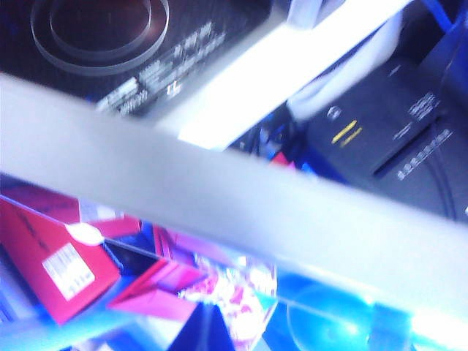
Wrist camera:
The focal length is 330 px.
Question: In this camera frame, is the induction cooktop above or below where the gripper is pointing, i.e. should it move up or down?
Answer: up

